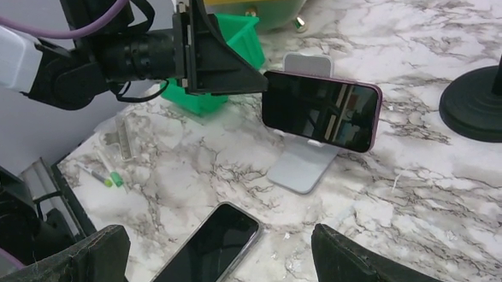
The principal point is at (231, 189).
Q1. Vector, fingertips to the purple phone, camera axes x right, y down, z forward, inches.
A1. (4.6, -4.0, 8.1)

